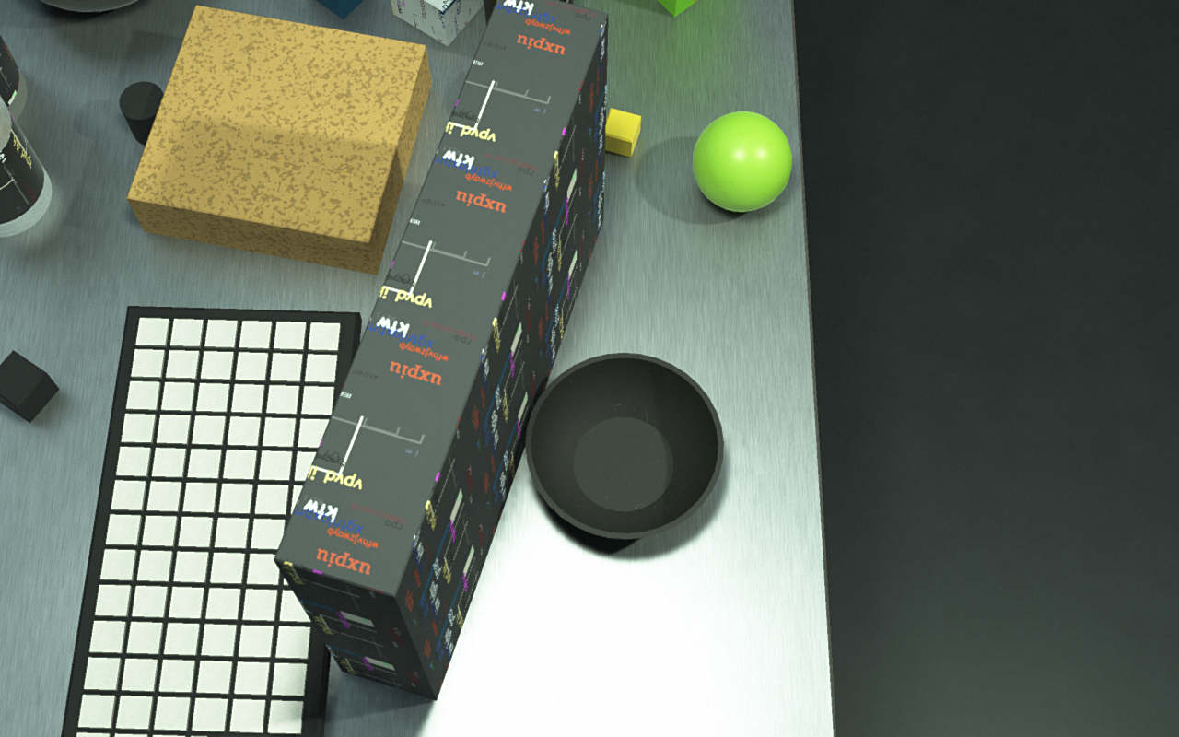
How far does the box located at <283, 139> lie from the point of view of this shot?

922 mm

Find how much deeper the cube located at <622, 132> is than pixel <446, 609> in this image.

165 mm

How far off is the block located at <25, 386> from whoever took this picture?

881 mm

I need the actual distance from pixel <602, 190> to the block located at <25, 386>, not the on-screen one.

331 mm

How far away from the viewer does pixel <602, 190> sit?

910 mm

camera to pixel <381, 54> distance pls

944 mm

